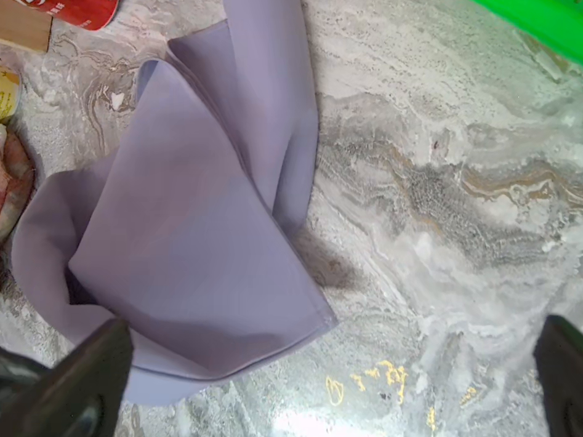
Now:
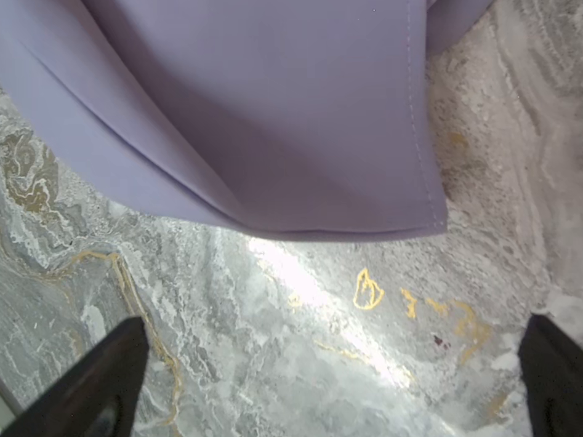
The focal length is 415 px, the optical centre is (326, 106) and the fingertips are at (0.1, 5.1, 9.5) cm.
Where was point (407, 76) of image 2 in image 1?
[279, 248]
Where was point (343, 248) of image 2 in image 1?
[310, 370]
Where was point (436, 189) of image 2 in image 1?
[321, 301]
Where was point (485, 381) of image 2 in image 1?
[419, 406]
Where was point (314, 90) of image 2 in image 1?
[238, 284]
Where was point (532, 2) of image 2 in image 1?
[331, 170]
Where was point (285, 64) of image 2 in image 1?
[218, 280]
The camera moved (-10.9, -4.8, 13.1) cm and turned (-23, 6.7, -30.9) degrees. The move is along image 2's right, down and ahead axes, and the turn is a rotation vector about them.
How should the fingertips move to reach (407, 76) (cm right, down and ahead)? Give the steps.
Same point in image 1: (279, 248)
Lens distortion: small
Without the rotation = (279, 248) rotated by (23, -6.7, 30.9) degrees = (211, 29)
Parallax in x = 211 − 407 = -196 px
Pixels from centre = 211 − 326 = -115 px
Depth = (focal length × move right − pixels from centre × move ahead) ÷ parallax = (415 × (-10.9) − (-115) × 13.1) ÷ (-196) = (-4523.5 − (-1506.5)) ÷ (-196) = -3017 ÷ (-196) = 15.4 cm
Right of the camera = (x − centre x) × depth ÷ focal length = (407 − 326) × 15.4 ÷ 415 = 3.0 cm
Down from the camera = (y − centre y) × depth ÷ focal length = (76 − 106) × 15.4 ÷ 415 = -1.1 cm
From the fingertips = (right, down, depth) − fingertips = (3.0, -1.1, 15.4) − (0.1, 5.1, 9.5) = (2.9, -6.2, 5.9) cm
Between the fingers? no
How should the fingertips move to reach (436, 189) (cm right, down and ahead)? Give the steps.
Same point in image 1: (321, 301)
Lens distortion: small
Without the rotation = (321, 301) rotated by (23, -6.7, 30.9) degrees = (226, 91)
Parallax in x = 226 − 436 = -210 px
Pixels from centre = 226 − 326 = -100 px
Depth = (focal length × move right − pixels from centre × move ahead) ÷ parallax = (415 × (-10.9) − (-100) × 13.1) ÷ (-210) = (-4523.5 − (-1310)) ÷ (-210) = -3213.5 ÷ (-210) = 15.3 cm
Right of the camera ≈ 4.1 cm
Down from the camera ≈ 2.9 cm
From the fingertips = (right, down, depth) − fingertips = (4.1, 2.9, 15.3) − (0.1, 5.1, 9.5) = (4.0, -2.2, 5.8) cm
Between the fingers? no
